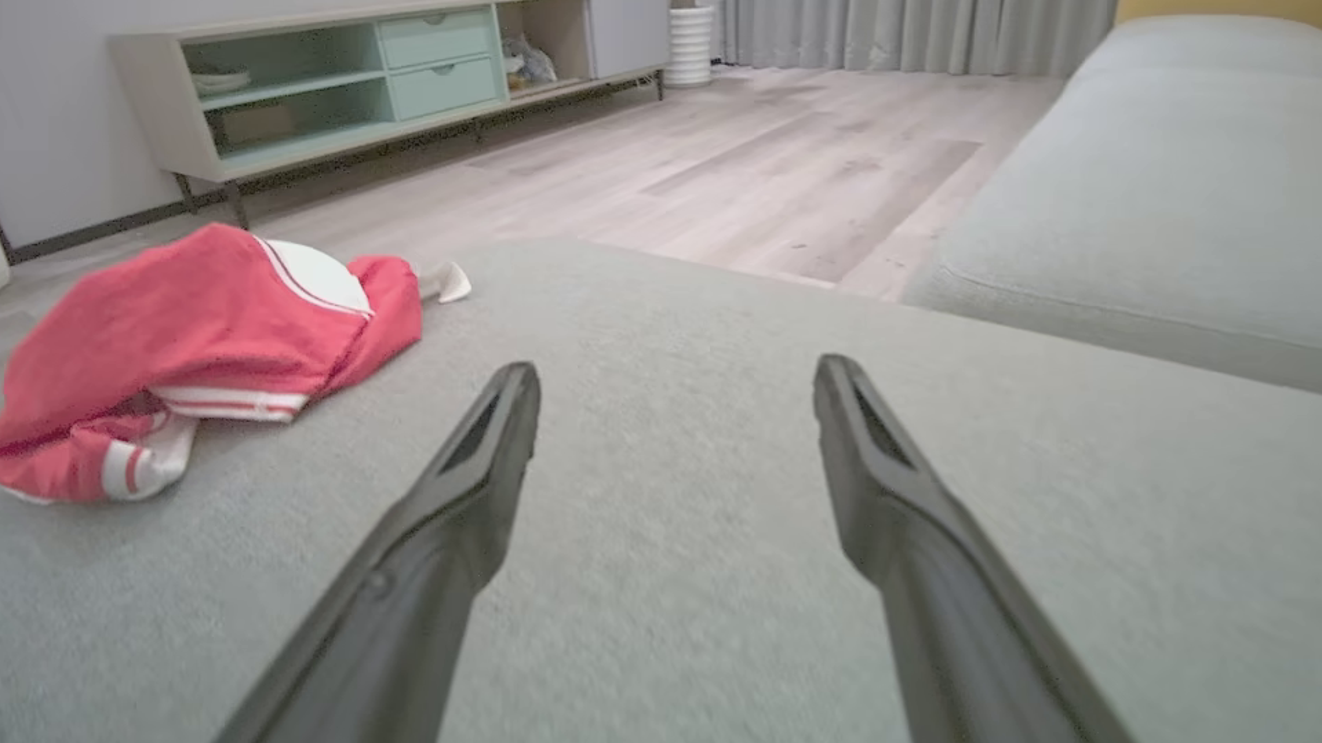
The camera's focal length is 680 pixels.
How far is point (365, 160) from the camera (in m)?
2.43
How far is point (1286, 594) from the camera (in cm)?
20.6
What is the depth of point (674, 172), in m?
2.06
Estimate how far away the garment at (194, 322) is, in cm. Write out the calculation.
Actual size ≈ 9.7 cm
Endpoints: (154, 249), (247, 420)
Apparent size = √((247 - 154)² + (420 - 249)²) = 195 px
Distance from the camera = focal length · actual size / apparent size = 680 · 9.7 / 195 = 33.8 cm
